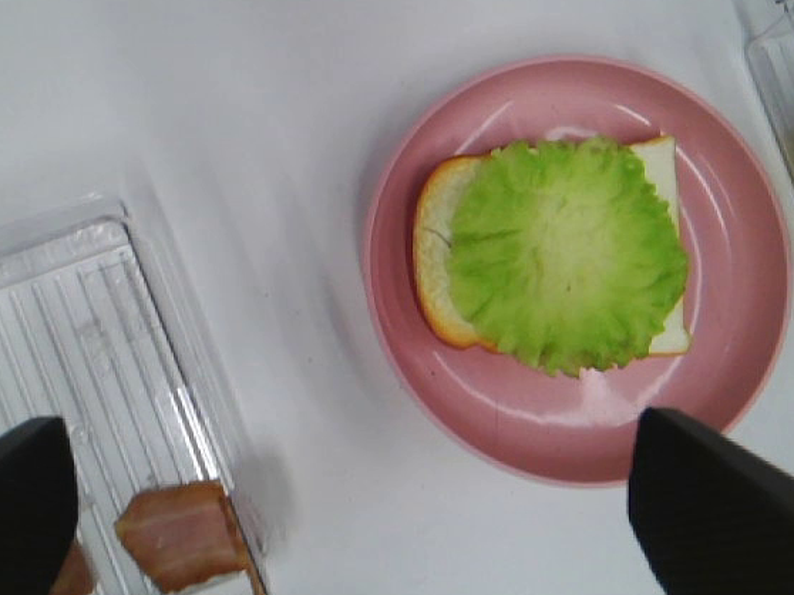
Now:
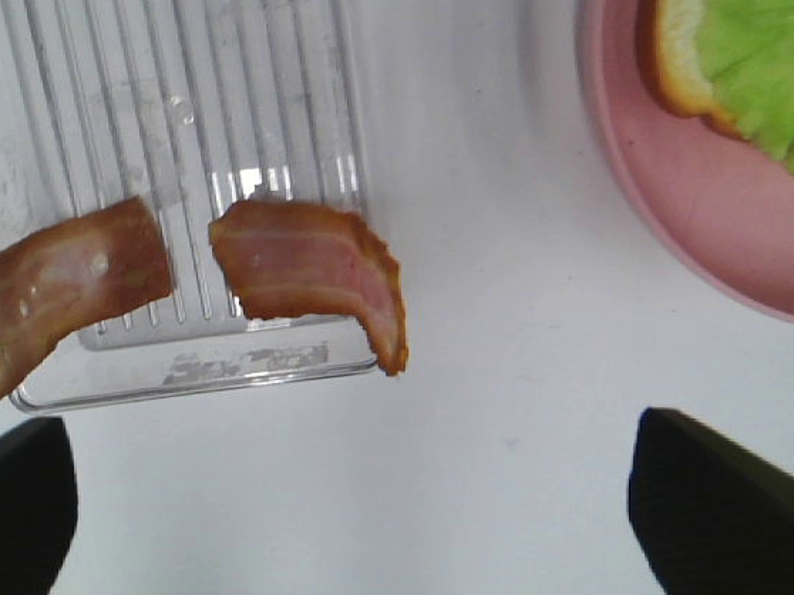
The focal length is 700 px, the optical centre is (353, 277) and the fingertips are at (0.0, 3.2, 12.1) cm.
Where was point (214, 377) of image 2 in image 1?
out of view
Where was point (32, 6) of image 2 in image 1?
out of view
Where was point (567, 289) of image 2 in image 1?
[422, 498]
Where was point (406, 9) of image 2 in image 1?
[239, 314]
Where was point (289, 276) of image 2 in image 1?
[190, 549]
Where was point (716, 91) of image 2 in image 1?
[475, 328]
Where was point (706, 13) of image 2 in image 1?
[451, 276]
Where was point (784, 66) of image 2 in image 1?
[518, 299]
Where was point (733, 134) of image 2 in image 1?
[502, 354]
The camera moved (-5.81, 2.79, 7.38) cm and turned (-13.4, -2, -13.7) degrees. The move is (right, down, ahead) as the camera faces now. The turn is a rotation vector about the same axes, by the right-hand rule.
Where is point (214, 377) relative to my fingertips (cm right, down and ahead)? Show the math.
In image 1: out of view, so can't triangulate
Depth: about 25.0 cm
Right of the camera = (x - centre x) * depth / focal length = (214 - 353) * 25.0 / 700 = -5.0 cm
Down from the camera = (y - centre y) * depth / focal length = (377 - 277) * 25.0 / 700 = 3.6 cm
From the fingertips = (right, down, depth) - fingertips = (-5.0, 3.6, 25.0) - (0.0, 3.2, 12.1) = (-5.0, 0.4, 12.9) cm
Between the fingers? no
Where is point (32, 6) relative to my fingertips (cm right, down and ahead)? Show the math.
In image 1: out of view, so can't triangulate
Depth: about 26.8 cm
Right of the camera: about -12.1 cm
Down from the camera: about -10.2 cm
From the fingertips = (right, down, depth) - fingertips = (-12.1, -10.2, 26.8) - (0.0, 3.2, 12.1) = (-12.1, -13.4, 14.7) cm
Between the fingers? no
